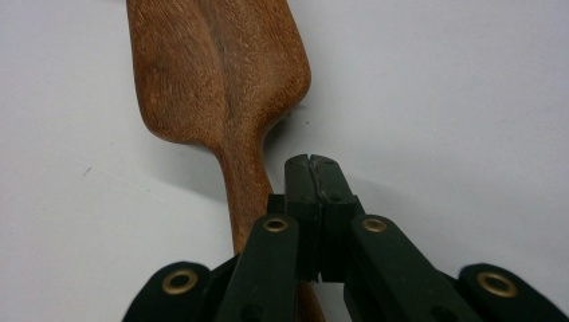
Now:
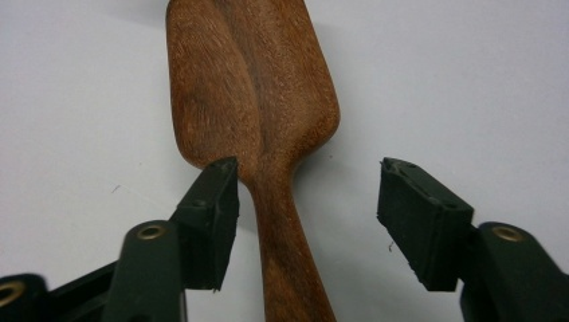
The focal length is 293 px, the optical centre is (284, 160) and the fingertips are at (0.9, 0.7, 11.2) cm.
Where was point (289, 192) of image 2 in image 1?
[258, 157]
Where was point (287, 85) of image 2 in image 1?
[252, 46]
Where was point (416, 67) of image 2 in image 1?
[395, 26]
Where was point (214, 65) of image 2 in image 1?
[174, 30]
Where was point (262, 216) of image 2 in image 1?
[230, 183]
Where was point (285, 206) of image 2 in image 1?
[254, 172]
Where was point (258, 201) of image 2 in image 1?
[225, 168]
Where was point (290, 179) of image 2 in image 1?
[259, 143]
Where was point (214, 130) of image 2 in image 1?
[177, 99]
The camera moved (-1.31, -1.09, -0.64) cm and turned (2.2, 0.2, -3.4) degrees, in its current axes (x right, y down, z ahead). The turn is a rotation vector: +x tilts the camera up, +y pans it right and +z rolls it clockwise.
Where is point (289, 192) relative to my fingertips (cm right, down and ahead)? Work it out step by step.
In image 1: (258, 157)
Lens distortion: small
Without the rotation = (258, 157) rotated by (-2.2, -0.2, 3.4) degrees = (257, 167)
Shift in x = 257 - 289 = -32 px
Pixels from centre = 257 - 284 = -27 px
Depth = (focal length × move right - pixels from centre × move ahead) / shift = (293 × (-1.31) - (-27) × (-0.64)) / (-32) = (-383.83 - 17.28) / (-32) = -401.11 / (-32) = 12.5 cm
Right of the camera = (x - centre x) × depth / focal length = (289 - 284) × 12.5 / 293 = 0.2 cm
Down from the camera = (y - centre y) × depth / focal length = (192 - 160) × 12.5 / 293 = 1.4 cm
From the fingertips = (right, down, depth) - fingertips = (0.2, 1.4, 12.5) - (0.9, 0.7, 11.2) = (-0.7, 0.7, 1.3) cm
Between the fingers? maybe
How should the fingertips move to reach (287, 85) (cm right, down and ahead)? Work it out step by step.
In image 1: (252, 46)
Lens distortion: small
Without the rotation = (252, 46) rotated by (-2.2, -0.2, 3.4) degrees = (258, 57)
Shift in x = 258 - 287 = -29 px
Pixels from centre = 258 - 284 = -26 px
Depth = (focal length × move right - pixels from centre × move ahead) / shift = (293 × (-1.31) - (-26) × (-0.64)) / (-29) = (-383.83 - 16.64) / (-29) = -400.47 / (-29) = 13.8 cm
Right of the camera = (x - centre x) × depth / focal length = (287 - 284) × 13.8 / 293 = 0.1 cm
Down from the camera = (y - centre y) × depth / focal length = (85 - 160) × 13.8 / 293 = -3.5 cm
From the fingertips = (right, down, depth) - fingertips = (0.1, -3.5, 13.8) - (0.9, 0.7, 11.2) = (-0.8, -4.2, 2.6) cm
Between the fingers? no
